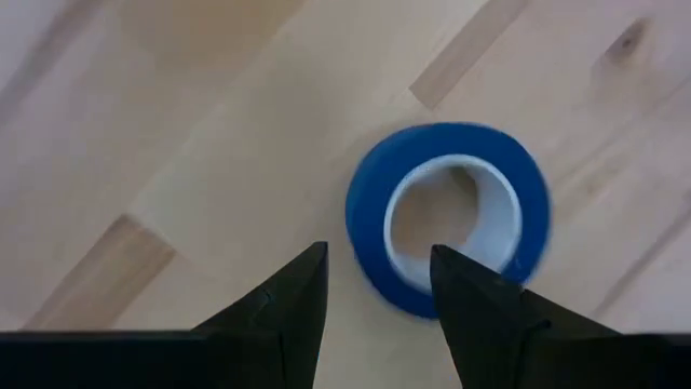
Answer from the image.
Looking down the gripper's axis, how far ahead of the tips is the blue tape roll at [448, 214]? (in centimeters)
About 3.4 centimeters, forward only.
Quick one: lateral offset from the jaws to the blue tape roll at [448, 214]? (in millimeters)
Roughly 30 millimeters right for the blue tape roll at [448, 214].
